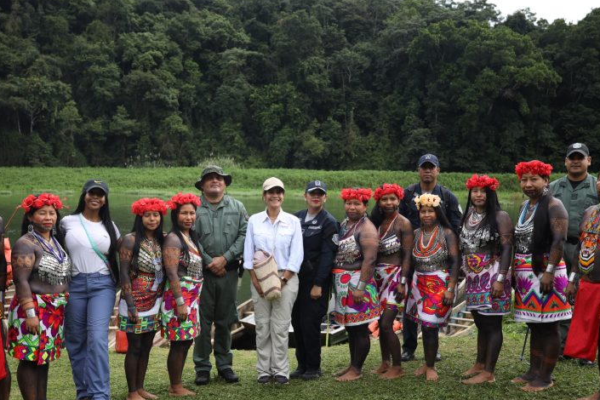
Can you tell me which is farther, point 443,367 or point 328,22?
point 328,22

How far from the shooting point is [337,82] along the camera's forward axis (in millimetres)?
51282

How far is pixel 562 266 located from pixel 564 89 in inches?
1758

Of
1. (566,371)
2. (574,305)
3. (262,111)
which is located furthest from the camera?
(262,111)

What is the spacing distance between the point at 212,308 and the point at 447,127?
139 ft

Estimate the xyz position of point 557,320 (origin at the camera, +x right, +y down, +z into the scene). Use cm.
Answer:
(210, 99, 455)

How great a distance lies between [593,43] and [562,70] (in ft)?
8.75

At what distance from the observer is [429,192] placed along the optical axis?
5.54 m

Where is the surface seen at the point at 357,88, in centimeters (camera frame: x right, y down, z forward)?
(520, -1009, 5067)

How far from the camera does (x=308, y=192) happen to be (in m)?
5.07

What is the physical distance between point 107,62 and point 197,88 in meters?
7.81

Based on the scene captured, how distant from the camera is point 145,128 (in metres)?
43.6

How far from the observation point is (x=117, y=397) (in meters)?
4.59

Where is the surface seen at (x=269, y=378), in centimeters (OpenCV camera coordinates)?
(-28, 163, 496)

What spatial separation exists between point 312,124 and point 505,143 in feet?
50.6

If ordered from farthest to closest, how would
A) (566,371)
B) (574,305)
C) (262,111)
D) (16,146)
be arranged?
(262,111) > (16,146) > (566,371) > (574,305)

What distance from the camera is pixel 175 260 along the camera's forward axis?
447cm

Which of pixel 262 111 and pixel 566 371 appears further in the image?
pixel 262 111

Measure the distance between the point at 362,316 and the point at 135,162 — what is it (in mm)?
40360

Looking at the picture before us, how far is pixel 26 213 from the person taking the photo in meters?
4.03

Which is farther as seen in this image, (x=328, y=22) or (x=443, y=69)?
(x=328, y=22)

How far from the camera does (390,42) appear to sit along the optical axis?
49338mm

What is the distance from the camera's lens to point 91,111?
44.4 metres
